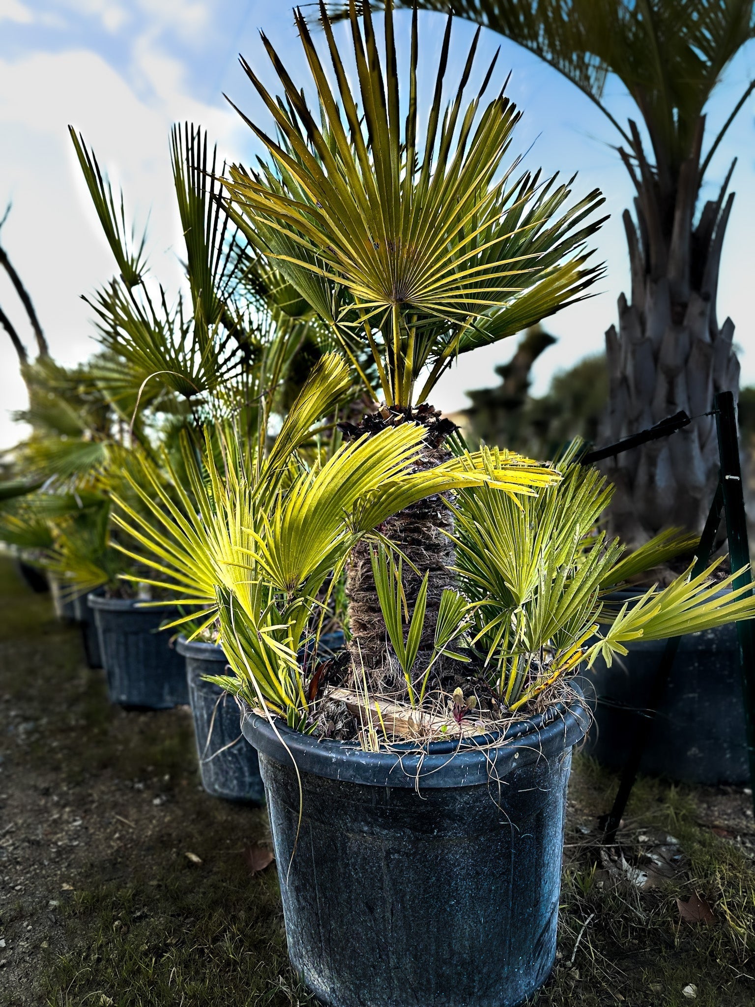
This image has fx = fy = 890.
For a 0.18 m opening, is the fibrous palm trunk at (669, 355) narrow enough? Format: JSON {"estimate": false}
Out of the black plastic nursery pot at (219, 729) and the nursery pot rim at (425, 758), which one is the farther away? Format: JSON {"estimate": "black plastic nursery pot"}
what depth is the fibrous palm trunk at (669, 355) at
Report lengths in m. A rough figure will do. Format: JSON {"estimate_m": 2.2}
